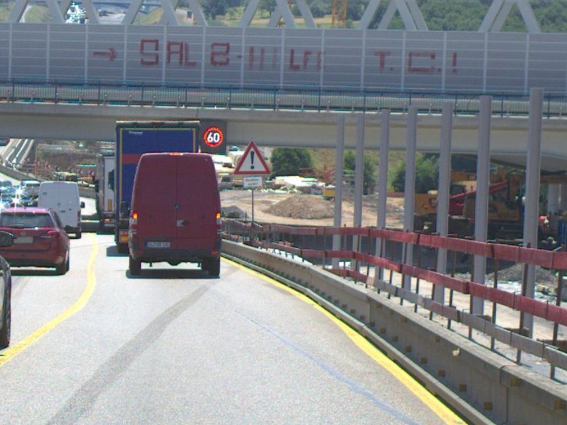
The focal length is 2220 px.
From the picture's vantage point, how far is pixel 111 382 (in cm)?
1867

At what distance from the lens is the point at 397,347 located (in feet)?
77.7

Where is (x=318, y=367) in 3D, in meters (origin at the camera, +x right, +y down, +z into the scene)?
(0.33, 1.44, 20.89)

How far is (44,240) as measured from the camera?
4666 centimetres

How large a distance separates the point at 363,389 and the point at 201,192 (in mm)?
28529

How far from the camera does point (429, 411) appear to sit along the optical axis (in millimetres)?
16412

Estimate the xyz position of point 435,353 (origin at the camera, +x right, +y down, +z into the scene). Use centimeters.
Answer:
(138, 128, 2031)

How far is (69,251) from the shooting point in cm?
4669

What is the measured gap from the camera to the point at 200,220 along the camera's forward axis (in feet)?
153

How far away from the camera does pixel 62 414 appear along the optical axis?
51.8 ft

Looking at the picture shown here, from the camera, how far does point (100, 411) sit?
16.0m

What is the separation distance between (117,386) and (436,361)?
2.95m

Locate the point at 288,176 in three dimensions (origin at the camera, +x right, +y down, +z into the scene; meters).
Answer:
(0.15, -1.05, 65.90)

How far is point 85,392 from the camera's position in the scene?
57.6ft
